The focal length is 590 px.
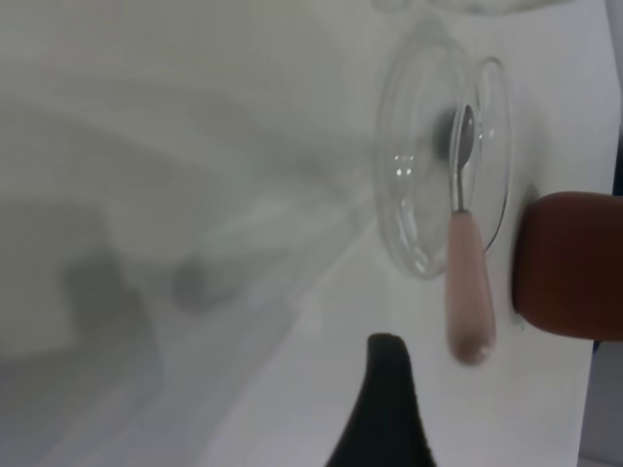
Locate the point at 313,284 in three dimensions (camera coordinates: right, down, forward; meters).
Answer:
(-0.001, 0.013, 0.177)

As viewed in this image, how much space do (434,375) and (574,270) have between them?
12.9 centimetres

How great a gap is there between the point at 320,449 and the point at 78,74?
13.6 centimetres

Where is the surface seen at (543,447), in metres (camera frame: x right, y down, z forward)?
(0.208, 0.191, 0.557)

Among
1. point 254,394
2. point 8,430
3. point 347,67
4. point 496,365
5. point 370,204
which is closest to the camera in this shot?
point 8,430

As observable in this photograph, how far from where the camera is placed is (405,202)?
0.226 metres

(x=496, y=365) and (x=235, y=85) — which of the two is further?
(x=496, y=365)

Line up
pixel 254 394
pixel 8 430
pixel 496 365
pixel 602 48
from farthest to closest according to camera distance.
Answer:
pixel 602 48 > pixel 496 365 > pixel 254 394 > pixel 8 430

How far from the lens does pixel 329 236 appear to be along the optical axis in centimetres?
18.2

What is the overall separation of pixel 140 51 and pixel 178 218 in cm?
3.4

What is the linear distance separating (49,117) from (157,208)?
1.13 inches

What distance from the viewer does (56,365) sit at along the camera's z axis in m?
0.106

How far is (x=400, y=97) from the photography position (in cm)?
21.3

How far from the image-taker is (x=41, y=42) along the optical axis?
0.319 feet

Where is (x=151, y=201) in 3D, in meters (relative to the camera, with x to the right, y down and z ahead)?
(-0.033, -0.008, 0.120)

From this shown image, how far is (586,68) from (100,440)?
531 millimetres

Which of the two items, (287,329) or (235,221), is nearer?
(235,221)

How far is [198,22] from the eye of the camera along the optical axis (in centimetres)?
12.6

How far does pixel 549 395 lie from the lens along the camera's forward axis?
0.557 metres

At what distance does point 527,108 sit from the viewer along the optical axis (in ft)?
1.201

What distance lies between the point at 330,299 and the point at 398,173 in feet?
0.195

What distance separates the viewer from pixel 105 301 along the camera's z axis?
0.113 metres

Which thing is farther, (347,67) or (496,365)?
(496,365)
